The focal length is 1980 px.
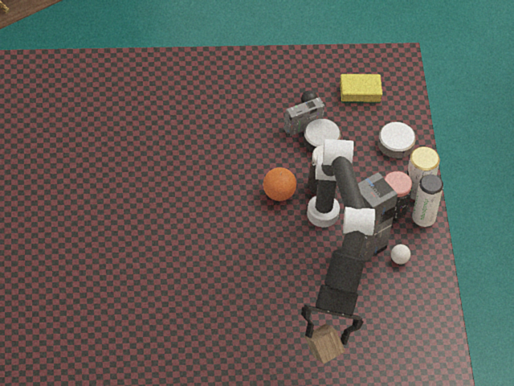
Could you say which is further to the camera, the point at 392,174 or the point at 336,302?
the point at 392,174

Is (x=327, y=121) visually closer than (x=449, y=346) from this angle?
No

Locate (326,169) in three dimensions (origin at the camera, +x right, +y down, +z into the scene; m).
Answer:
(0.148, -0.050, 4.200)

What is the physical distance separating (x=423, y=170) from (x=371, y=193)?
210 mm

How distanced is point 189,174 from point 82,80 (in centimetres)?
36.6

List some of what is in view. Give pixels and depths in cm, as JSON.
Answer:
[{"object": "can", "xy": [422, 166], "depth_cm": 438.0}]

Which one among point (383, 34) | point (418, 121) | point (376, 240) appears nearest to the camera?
point (376, 240)

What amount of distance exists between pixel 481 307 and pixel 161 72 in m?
1.154

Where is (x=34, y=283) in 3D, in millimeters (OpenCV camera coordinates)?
(-481, 196, 4280)

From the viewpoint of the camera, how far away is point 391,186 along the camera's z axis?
14.337 feet

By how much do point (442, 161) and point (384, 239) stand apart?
3.912 feet

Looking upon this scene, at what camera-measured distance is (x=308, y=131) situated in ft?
14.861

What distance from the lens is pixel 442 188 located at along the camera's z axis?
4337 millimetres

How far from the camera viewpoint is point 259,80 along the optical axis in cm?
465.6

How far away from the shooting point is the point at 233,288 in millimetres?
4305

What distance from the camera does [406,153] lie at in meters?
4.535

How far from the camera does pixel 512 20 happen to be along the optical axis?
5826 millimetres

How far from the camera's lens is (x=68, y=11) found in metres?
5.738
